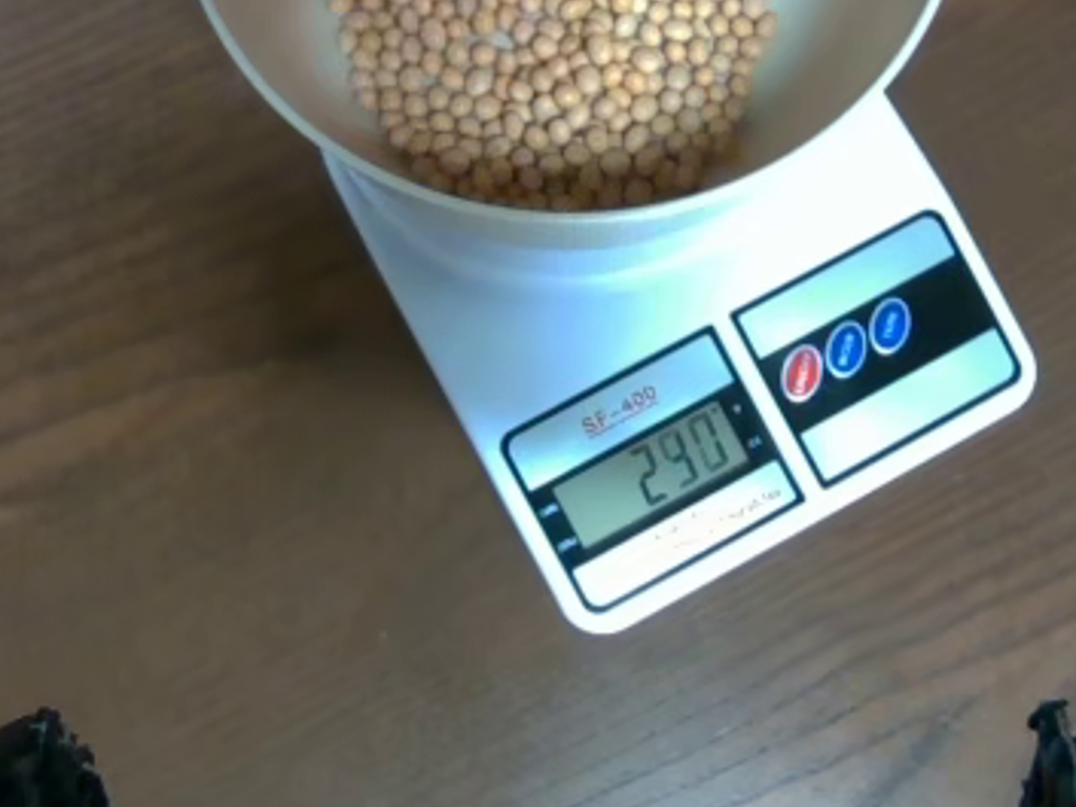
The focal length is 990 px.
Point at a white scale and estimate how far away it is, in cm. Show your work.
Pixel: (702, 382)
Opposite edges: (455, 406), (920, 158)
Size in the image = √((920 - 455)² + (406 - 158)²) = 527 px
True size ≈ 14.9 cm
Depth = focal length · true size / size in the image = 990 · 14.9 / 527 = 28.0 cm
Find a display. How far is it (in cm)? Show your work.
Pixel: (690, 455)
Opposite edges: (569, 516), (732, 433)
Size in the image = √((732 - 569)² + (516 - 433)²) = 183 px
True size ≈ 5.0 cm
Depth = focal length · true size / size in the image = 990 · 5.0 / 183 = 27.0 cm
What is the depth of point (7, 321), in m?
0.296
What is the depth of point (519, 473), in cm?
26.9
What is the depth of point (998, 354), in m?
0.279
